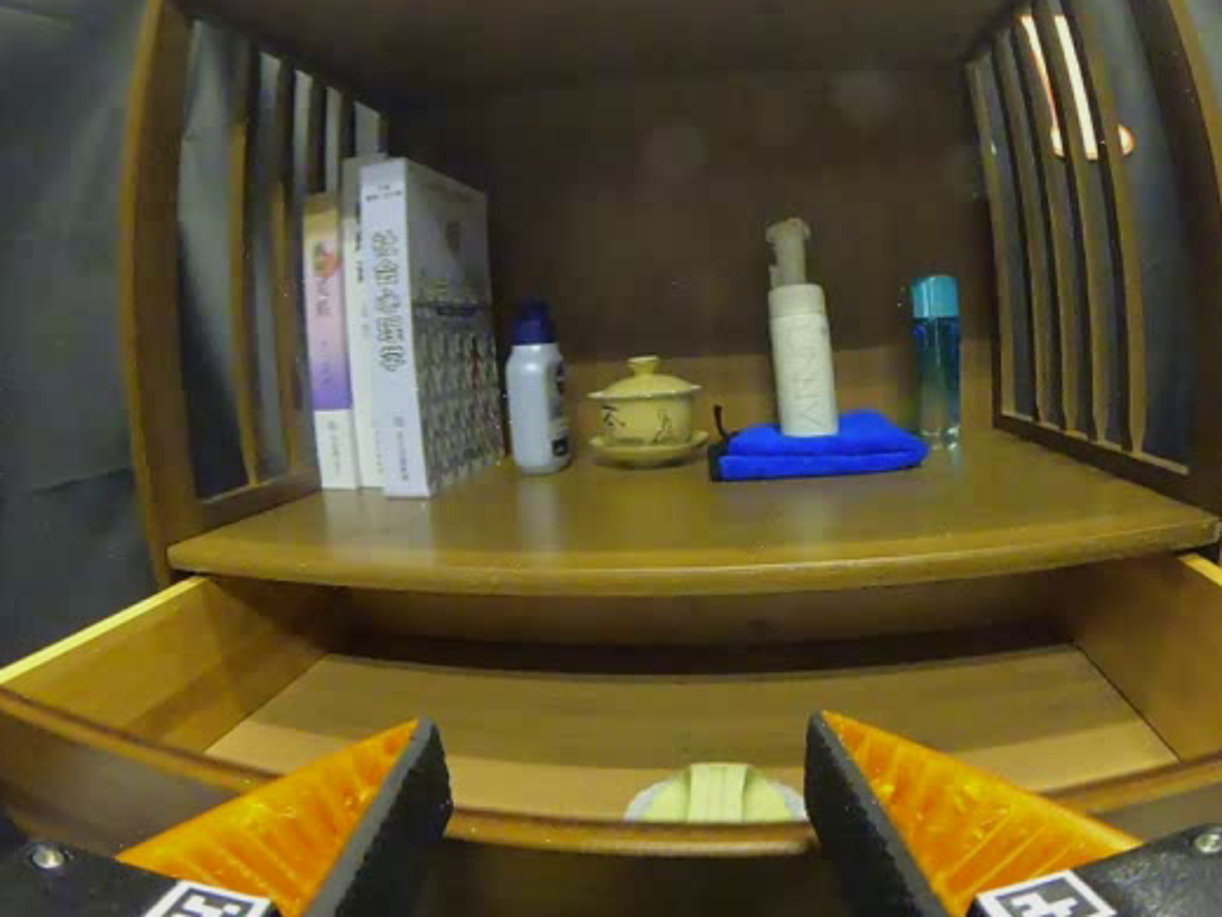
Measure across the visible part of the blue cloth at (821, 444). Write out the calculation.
Actual span ≈ 13.5 cm
Edges: (723, 450), (920, 438)
Span in pixels = √((920 − 723)² + (450 − 438)²) = 197 px
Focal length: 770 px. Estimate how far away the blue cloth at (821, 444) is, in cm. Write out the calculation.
Depth = focal length × actual span / span in pixels = 770 × 13.5 / 197 = 52.8 cm
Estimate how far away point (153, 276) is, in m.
0.354
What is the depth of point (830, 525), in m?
0.369
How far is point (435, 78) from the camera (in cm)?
60.0
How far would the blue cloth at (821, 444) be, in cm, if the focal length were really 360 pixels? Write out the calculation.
Depth = focal length × actual span / span in pixels = 360 × 13.5 / 197 = 24.7 cm
